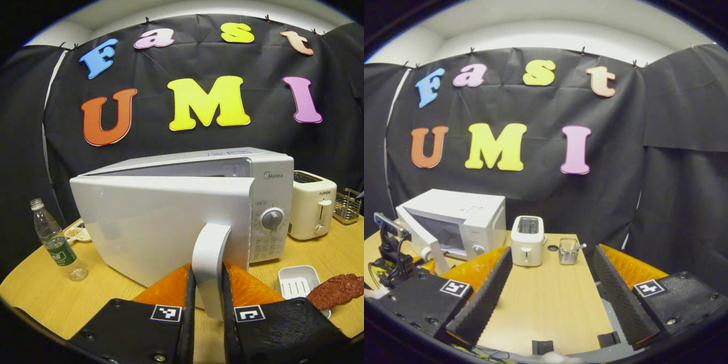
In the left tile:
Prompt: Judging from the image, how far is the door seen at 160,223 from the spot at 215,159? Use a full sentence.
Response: The door seen at 160,223 and the spot at 215,159 sit about 14.2 cm from each other.

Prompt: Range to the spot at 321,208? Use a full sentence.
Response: From where the picture was taken, the spot at 321,208 is about 26.8 cm away.

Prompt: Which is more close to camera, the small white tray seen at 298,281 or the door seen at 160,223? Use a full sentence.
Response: In the depth comparison of the small white tray seen at 298,281 and the door seen at 160,223, the closer one is the door.

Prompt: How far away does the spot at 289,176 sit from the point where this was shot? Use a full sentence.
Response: The distance from the camera to the spot at 289,176 is 21.7 cm.

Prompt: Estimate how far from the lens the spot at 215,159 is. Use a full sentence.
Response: The depth of the spot at 215,159 is 24.5 cm.

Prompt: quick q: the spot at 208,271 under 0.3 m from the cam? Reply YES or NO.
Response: YES

